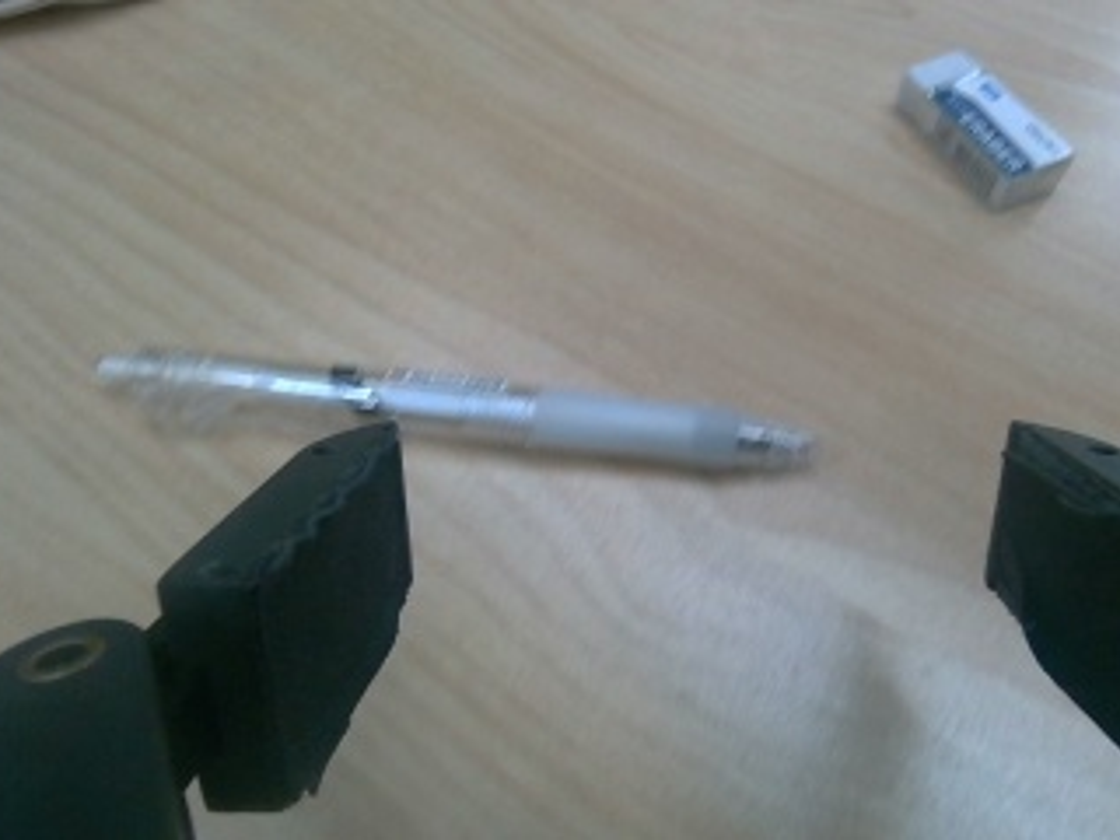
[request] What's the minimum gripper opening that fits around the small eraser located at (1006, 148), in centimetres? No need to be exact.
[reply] Best guess: 2 cm.
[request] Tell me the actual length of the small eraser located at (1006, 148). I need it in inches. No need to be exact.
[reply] 2 in end to end.
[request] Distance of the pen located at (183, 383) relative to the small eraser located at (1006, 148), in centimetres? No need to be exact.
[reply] I'd say 19 cm.
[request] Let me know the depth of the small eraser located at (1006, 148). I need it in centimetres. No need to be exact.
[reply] 17 cm, roughly.
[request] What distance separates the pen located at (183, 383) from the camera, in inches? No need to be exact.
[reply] Around 6 in.
